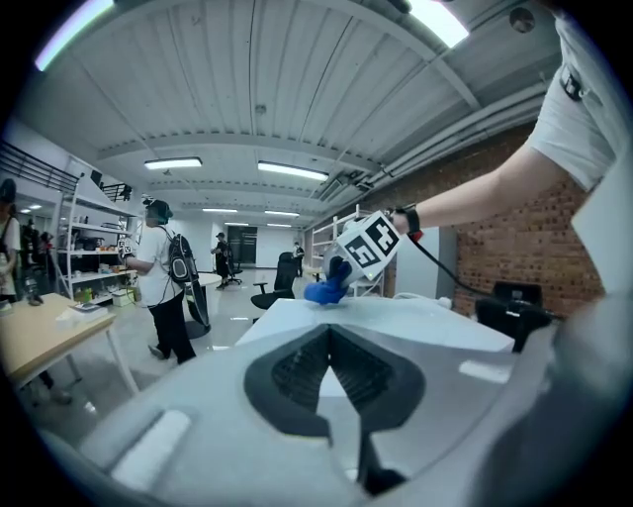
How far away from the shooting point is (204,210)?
13.536ft

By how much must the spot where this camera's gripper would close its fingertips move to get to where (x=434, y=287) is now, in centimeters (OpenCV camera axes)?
(100.6, 28.9, 104.6)

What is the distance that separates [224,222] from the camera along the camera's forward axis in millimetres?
5084

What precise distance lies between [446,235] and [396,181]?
151.4 centimetres

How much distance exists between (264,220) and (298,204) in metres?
1.33

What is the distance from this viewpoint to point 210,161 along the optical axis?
2.21 m

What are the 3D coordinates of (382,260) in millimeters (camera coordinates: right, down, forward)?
(81, 15, 197)

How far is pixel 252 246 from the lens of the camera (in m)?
5.07

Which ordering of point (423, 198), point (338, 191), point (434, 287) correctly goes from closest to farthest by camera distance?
point (434, 287), point (423, 198), point (338, 191)

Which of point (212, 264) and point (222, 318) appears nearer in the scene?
point (222, 318)

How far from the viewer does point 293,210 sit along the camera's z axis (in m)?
4.69

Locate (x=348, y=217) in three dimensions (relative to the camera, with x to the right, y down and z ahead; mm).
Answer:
(449, -592, 2614)

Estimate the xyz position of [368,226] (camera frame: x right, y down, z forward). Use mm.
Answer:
(63, -34, 203)

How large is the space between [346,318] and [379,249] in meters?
0.17

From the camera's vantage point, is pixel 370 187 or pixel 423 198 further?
pixel 370 187

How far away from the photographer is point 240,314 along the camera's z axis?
2252mm

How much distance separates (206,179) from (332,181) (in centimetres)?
306.9

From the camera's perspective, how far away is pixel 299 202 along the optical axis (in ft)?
14.16

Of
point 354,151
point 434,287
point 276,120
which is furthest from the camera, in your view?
point 354,151

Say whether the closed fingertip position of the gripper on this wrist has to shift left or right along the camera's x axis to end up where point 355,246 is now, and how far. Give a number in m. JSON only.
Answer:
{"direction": "right", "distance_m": 0.040}

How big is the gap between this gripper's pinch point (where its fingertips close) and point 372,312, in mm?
237

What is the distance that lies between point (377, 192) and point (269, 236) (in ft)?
12.68

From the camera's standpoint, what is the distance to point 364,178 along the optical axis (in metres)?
2.58

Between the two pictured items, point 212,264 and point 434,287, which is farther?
point 212,264

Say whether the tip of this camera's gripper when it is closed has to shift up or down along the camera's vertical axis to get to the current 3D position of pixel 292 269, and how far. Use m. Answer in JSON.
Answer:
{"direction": "down", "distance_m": 0.229}

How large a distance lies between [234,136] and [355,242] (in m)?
2.47

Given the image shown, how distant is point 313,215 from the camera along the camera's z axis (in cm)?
480.7
